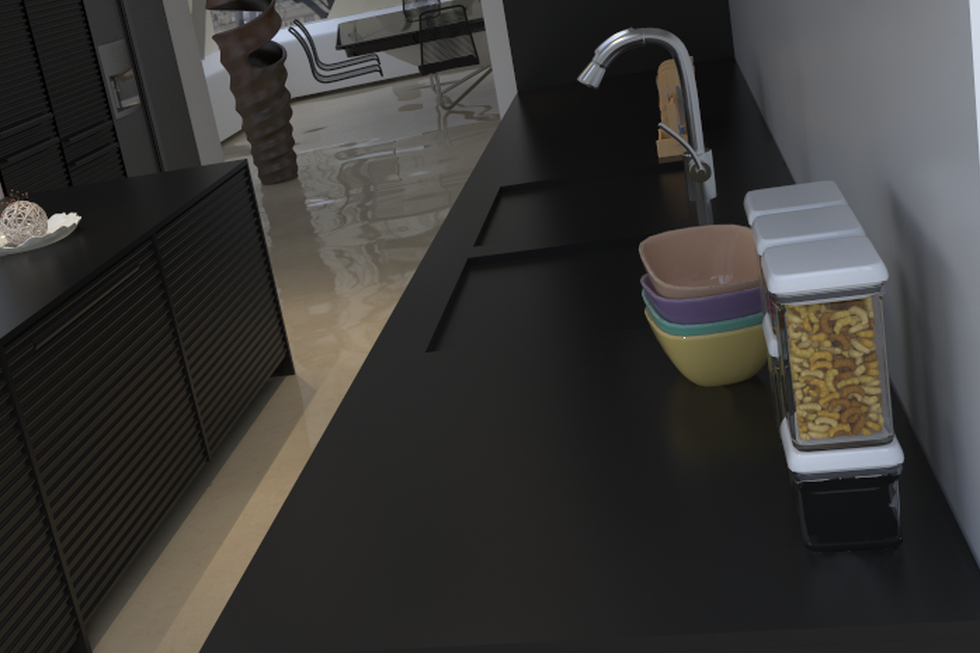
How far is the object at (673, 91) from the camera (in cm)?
353.1
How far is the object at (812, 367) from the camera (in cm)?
143.1
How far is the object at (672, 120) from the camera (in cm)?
331.2
